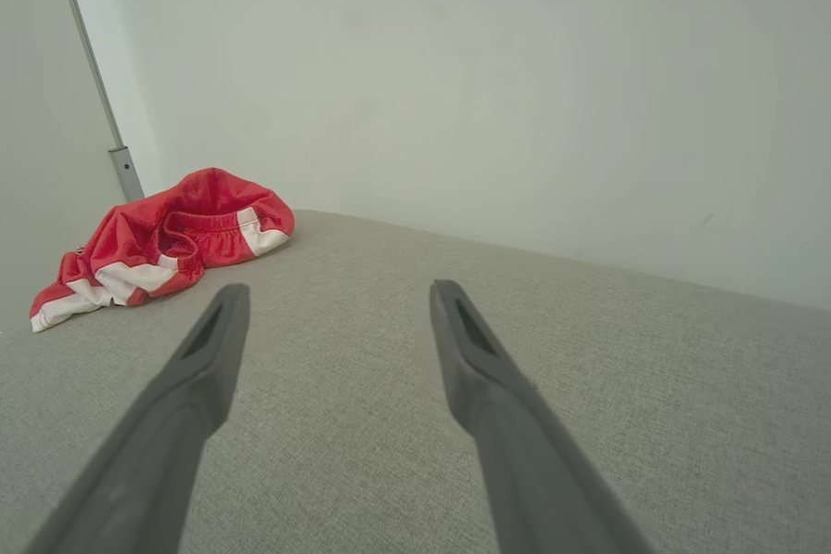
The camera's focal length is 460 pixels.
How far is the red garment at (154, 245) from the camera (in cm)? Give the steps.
Real span ≈ 24.5 cm
Edge pixels: (36, 296), (275, 194)
Apparent span = √((275 - 36)² + (296 - 194)²) = 260 px
Depth = focal length × real span / apparent span = 460 × 24.5 / 260 = 43.3 cm
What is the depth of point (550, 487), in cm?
6.1
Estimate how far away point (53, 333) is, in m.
0.399
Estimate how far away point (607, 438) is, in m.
0.215
